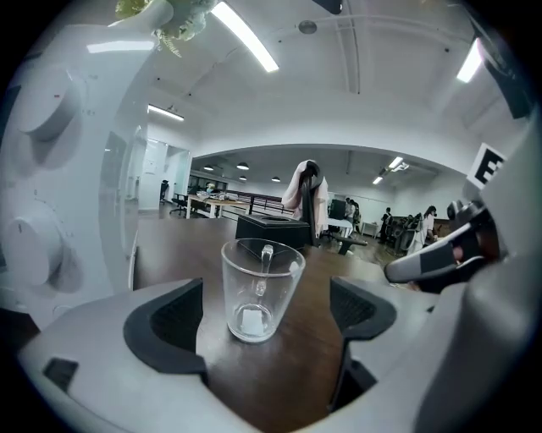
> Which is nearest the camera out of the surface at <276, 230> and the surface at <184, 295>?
surface at <184, 295>
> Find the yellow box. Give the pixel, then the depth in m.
Yellow box not visible
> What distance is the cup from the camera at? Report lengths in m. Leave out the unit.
0.09
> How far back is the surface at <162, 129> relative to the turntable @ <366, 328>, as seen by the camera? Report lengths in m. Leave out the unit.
Turntable not found
